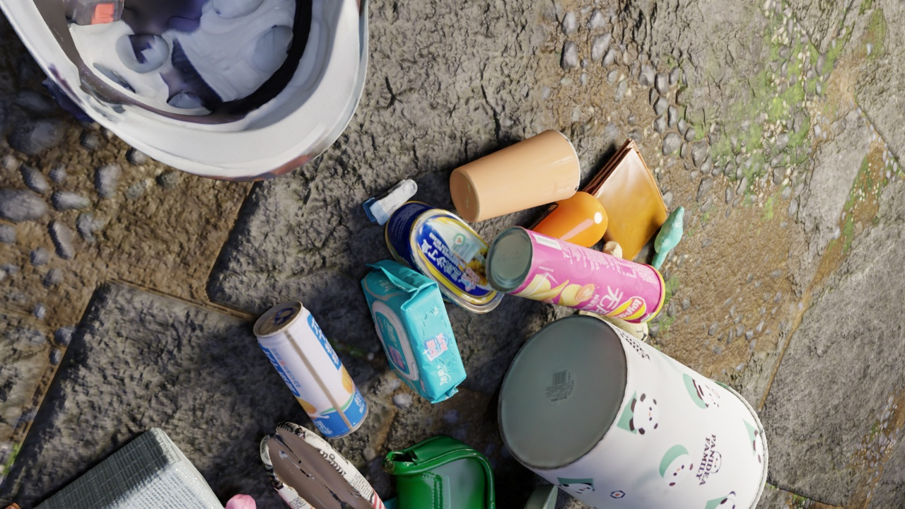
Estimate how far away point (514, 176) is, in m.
0.647
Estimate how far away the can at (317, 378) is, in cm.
61.1
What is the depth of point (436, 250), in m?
0.650
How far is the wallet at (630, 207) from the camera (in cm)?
82.2
